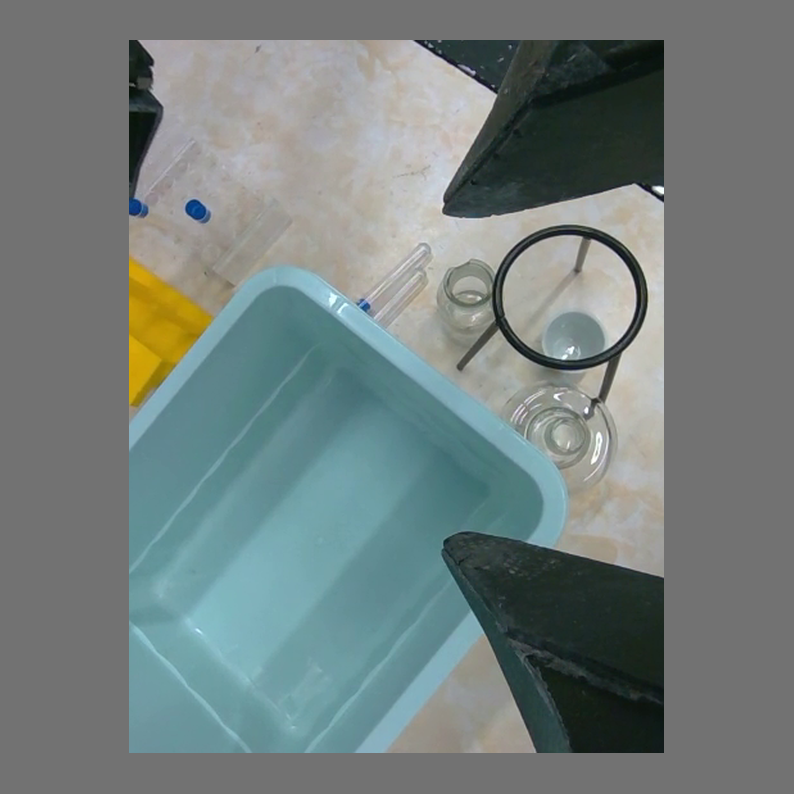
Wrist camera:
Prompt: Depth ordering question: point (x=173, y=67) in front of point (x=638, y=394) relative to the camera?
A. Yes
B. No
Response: B

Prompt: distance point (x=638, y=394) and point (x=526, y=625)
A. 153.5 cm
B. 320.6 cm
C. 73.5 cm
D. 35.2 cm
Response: D

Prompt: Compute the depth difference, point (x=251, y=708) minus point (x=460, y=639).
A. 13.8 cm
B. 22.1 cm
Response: A

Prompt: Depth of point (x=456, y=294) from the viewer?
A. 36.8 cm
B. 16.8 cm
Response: A

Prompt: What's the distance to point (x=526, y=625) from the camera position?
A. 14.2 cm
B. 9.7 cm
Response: B

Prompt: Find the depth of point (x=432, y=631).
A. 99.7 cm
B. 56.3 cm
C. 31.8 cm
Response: C

